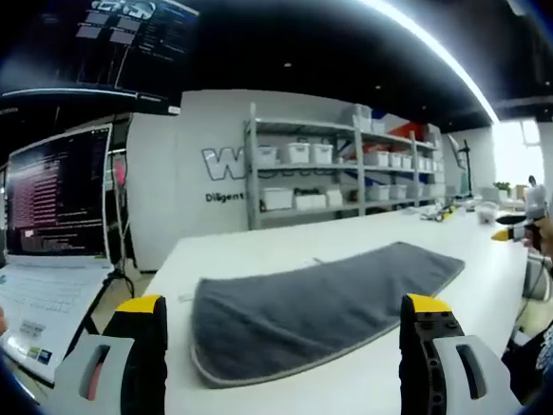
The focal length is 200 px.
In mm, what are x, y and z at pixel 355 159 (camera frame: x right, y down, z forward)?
(1411, -860, 3345)

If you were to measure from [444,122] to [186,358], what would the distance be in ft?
20.856

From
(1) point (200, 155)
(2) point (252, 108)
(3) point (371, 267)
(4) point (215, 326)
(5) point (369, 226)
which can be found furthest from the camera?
(1) point (200, 155)

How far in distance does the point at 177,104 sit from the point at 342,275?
57.7cm

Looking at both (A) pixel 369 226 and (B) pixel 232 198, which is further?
(B) pixel 232 198

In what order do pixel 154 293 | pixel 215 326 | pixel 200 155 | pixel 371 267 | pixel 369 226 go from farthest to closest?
pixel 200 155, pixel 369 226, pixel 371 267, pixel 154 293, pixel 215 326

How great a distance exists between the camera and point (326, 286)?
0.440 meters

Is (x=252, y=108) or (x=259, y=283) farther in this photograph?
(x=252, y=108)

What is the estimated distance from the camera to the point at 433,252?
51.2cm

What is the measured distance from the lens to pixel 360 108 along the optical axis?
2.718 meters

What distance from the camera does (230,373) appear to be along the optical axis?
0.195 meters

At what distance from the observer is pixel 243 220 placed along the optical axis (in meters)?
2.833

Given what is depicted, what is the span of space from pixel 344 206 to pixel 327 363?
2695 millimetres

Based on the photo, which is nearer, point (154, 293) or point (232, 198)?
point (154, 293)

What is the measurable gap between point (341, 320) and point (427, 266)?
0.330 metres

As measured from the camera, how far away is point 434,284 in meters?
0.335

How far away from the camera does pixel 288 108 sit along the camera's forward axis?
3005mm

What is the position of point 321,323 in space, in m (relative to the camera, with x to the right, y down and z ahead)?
(0.077, 0.199, 0.302)

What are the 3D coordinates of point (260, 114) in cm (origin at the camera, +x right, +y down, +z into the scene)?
(-24.6, -142.0, 287.1)

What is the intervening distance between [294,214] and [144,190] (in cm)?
201.2

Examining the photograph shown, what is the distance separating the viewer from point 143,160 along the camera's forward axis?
2.242m

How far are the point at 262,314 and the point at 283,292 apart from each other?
0.092 m

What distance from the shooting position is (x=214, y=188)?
2.688 meters
